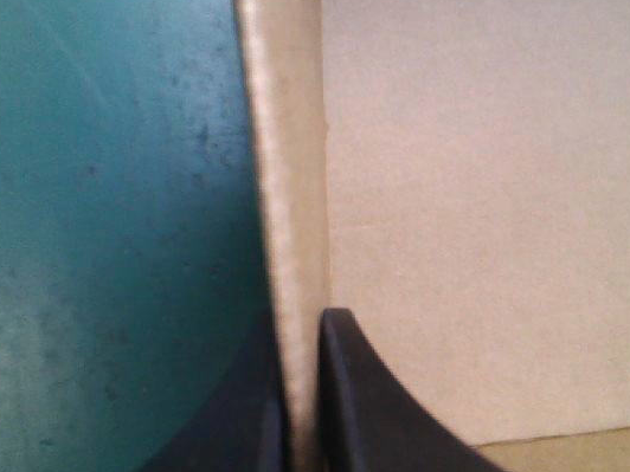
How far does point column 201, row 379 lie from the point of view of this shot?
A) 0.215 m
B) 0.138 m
A
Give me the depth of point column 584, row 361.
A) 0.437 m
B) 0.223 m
B
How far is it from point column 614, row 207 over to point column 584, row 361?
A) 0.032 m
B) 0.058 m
B
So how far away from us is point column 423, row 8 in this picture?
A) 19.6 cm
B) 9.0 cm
A
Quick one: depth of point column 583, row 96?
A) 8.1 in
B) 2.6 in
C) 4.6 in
A
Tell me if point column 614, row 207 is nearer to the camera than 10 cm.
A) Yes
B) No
B
